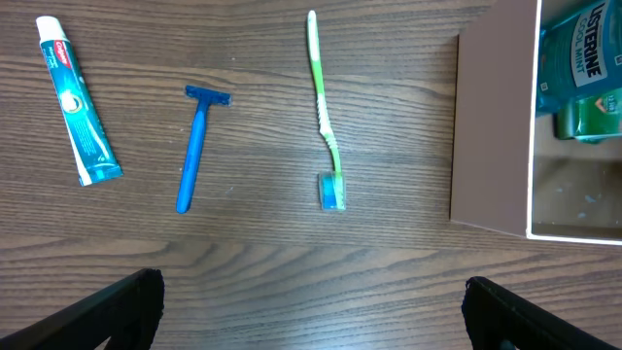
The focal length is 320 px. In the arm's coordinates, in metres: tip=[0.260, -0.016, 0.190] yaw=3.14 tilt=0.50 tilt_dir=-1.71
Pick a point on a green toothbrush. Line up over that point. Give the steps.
Green toothbrush: at (331, 178)
Spot straight below the gripper: (294, 221)
Error right in the picture ≈ 0.034 m
Error up in the picture ≈ 0.040 m
Picture right, in the arm's axes = (cos(yaw), sin(yaw)) = (cos(3.14), sin(3.14)) = (-1.000, 0.002)
Picture up, in the arm's axes = (-sin(yaw), cos(yaw)) = (-0.002, -1.000)
Move = error right × picture right + error up × picture up = 0.034 × (-1.000, 0.002) + 0.040 × (-0.002, -1.000) = (-0.034, -0.040) m
New position = tip + move = (0.260, -0.016) + (-0.034, -0.040) = (0.226, -0.056) m
Distance to move = √((-0.034)² + (-0.040)²) = 0.052 m
Lined up to begin with (within 0.02 m)? 0.052 ≥ 0.02, so no
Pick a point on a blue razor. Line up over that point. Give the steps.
Blue razor: at (210, 97)
Spot straight below the gripper: (294, 221)
Error right in the picture ≈ -0.075 m
Error up in the picture ≈ 0.110 m
Picture right, in the arm's axes = (cos(yaw), sin(yaw)) = (cos(3.14), sin(3.14)) = (-1.000, 0.002)
Picture up, in the arm's axes = (-sin(yaw), cos(yaw)) = (-0.002, -1.000)
Move = error right × picture right + error up × picture up = -0.075 × (-1.000, 0.002) + 0.110 × (-0.002, -1.000) = (0.075, -0.110) m
New position = tip + move = (0.260, -0.016) + (0.075, -0.110) = (0.335, -0.126) m
Distance to move = √(0.075² + (-0.110)²) = 0.133 m
Lined up to begin with (within 0.02 m)? 0.133 ≥ 0.02, so no
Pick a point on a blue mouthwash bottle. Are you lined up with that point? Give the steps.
Blue mouthwash bottle: at (579, 64)
Spot straight below the gripper: (294, 221)
Error right in the picture ≈ 0.212 m
Error up in the picture ≈ 0.125 m
Picture right, in the arm's axes = (cos(yaw), sin(yaw)) = (cos(3.14), sin(3.14)) = (-1.000, 0.002)
Picture up, in the arm's axes = (-sin(yaw), cos(yaw)) = (-0.002, -1.000)
Move = error right × picture right + error up × picture up = 0.212 × (-1.000, 0.002) + 0.125 × (-0.002, -1.000) = (-0.212, -0.125) m
New position = tip + move = (0.260, -0.016) + (-0.212, -0.125) = (0.048, -0.141) m
Distance to move = √((-0.212)² + (-0.125)²) = 0.246 m
Lined up (within 0.02 m)? 0.246 ≥ 0.02, so no
